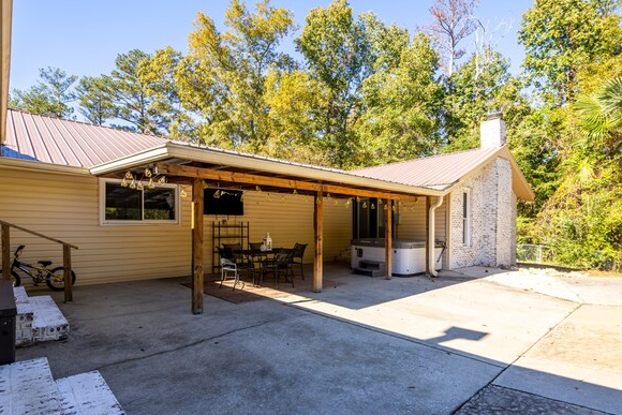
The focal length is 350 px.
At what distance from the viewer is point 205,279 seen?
8421 mm

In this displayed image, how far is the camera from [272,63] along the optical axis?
21027 millimetres

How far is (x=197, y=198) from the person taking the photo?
17.7 feet

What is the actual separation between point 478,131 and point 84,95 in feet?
82.2

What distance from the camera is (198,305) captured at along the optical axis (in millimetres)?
5368

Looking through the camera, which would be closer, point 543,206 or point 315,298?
point 315,298

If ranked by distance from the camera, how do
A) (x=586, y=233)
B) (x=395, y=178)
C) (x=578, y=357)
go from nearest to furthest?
1. (x=578, y=357)
2. (x=395, y=178)
3. (x=586, y=233)

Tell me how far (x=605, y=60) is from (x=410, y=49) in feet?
31.4

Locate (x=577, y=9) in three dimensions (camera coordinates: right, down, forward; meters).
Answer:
(14.46, -10.77, 19.22)

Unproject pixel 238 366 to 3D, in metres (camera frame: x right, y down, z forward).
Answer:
(-0.74, 1.62, 3.51)

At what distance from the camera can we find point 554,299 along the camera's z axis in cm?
707

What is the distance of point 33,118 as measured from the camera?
8648mm

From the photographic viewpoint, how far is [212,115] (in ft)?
63.8

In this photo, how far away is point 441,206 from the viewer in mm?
10428

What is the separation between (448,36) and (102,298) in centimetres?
2542

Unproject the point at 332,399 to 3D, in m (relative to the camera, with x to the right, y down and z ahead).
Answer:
(0.18, 1.62, 2.91)

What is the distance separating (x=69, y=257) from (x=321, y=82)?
19629 millimetres

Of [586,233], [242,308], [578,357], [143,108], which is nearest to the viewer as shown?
[578,357]

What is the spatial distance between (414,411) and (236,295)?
15.0ft

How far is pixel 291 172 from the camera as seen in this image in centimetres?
580

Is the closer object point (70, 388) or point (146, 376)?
point (70, 388)

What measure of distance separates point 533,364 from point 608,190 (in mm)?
14312

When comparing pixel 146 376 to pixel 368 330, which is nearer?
pixel 146 376
